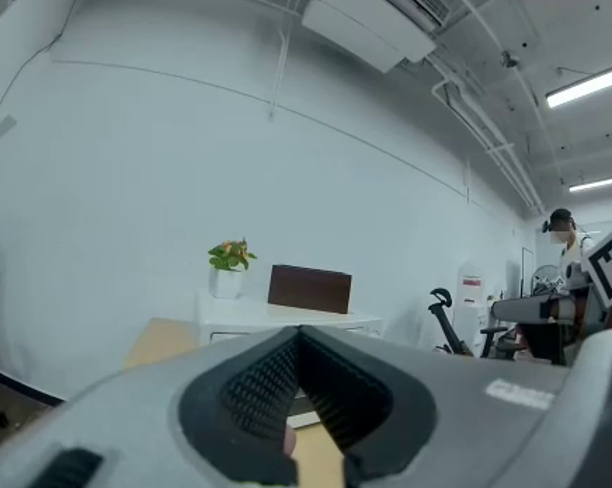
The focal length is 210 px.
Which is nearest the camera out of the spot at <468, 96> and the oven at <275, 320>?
the oven at <275, 320>
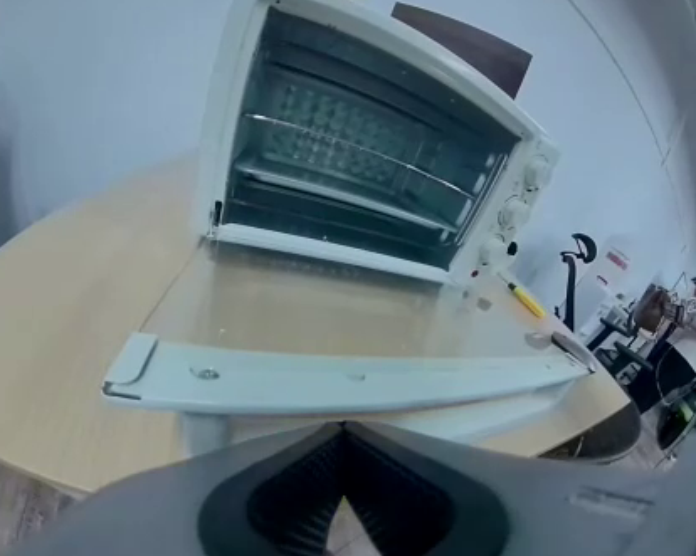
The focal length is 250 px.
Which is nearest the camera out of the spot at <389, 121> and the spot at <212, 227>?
the spot at <212, 227>
